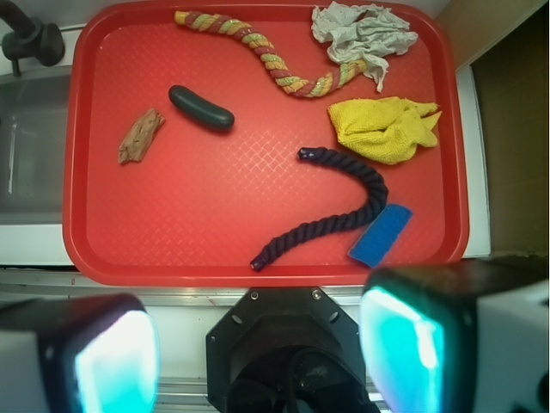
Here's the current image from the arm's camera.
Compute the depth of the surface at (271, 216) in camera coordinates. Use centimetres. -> 29.6 centimetres
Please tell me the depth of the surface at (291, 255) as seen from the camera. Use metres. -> 0.290 metres
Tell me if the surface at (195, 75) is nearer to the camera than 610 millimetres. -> Yep
